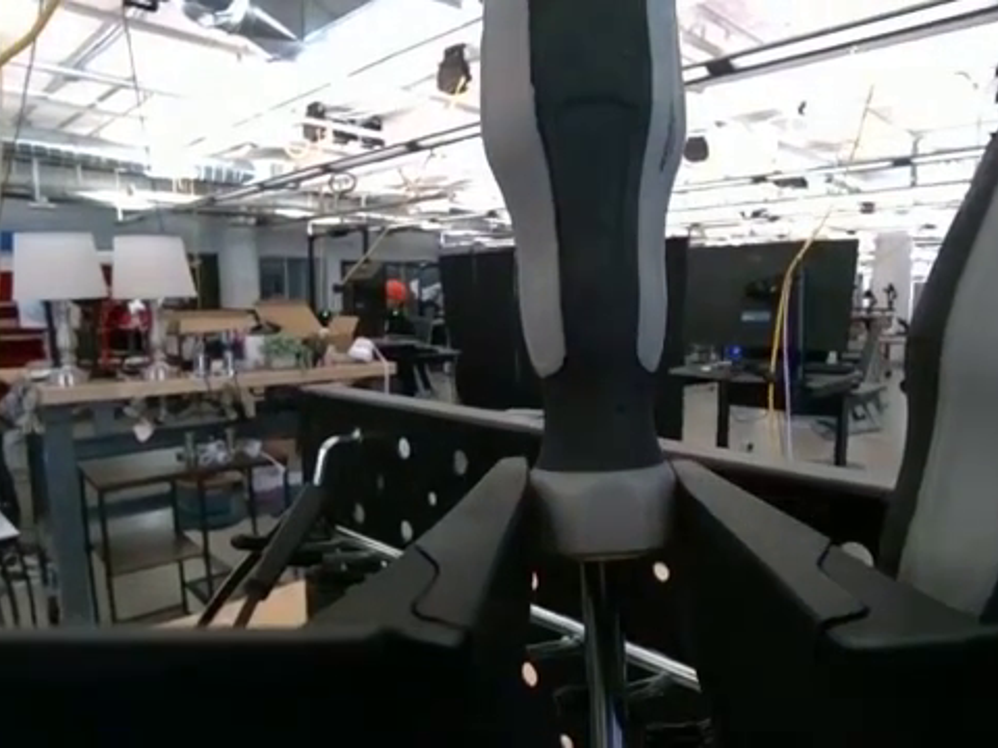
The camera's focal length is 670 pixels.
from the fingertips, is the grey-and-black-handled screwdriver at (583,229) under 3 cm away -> No
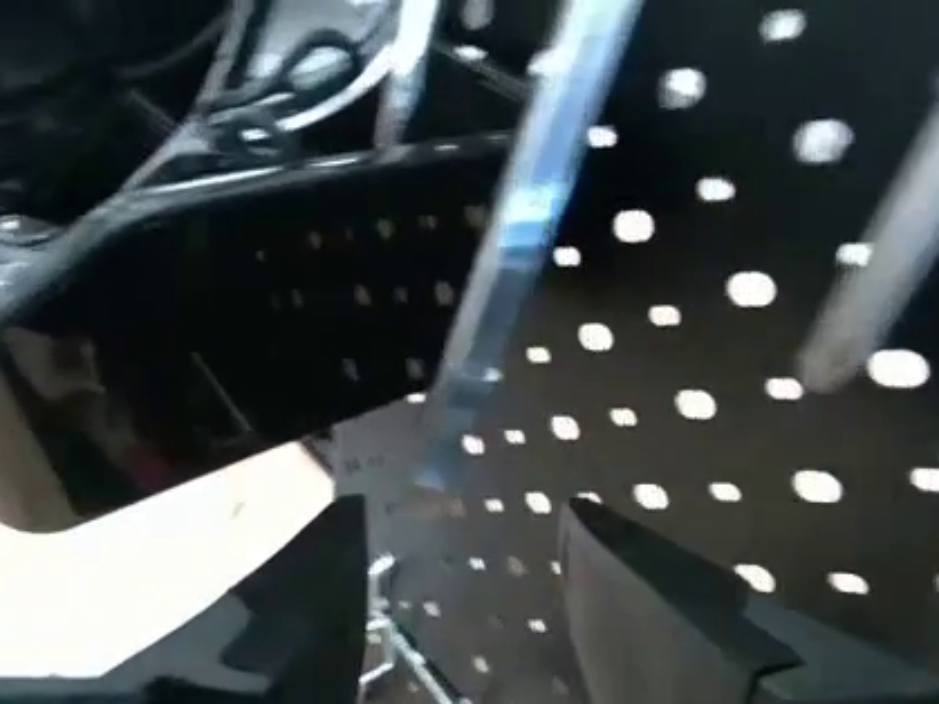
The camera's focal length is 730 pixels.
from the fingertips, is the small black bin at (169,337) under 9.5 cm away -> Yes
